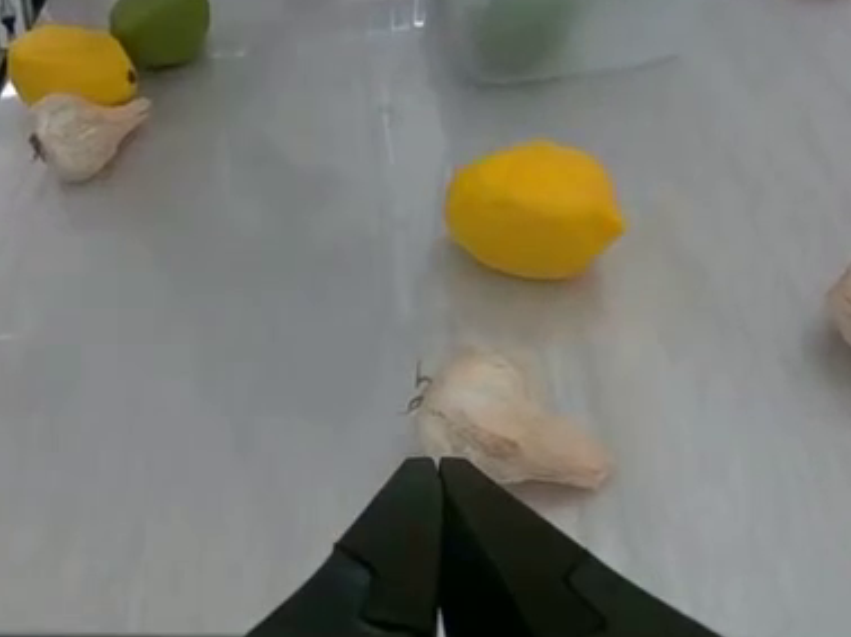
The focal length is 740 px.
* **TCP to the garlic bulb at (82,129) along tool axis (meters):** 0.267
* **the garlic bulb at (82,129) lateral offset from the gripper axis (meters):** left: 0.150
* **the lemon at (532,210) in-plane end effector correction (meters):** right: 0.047 and up: 0.012
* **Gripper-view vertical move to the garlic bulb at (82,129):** up
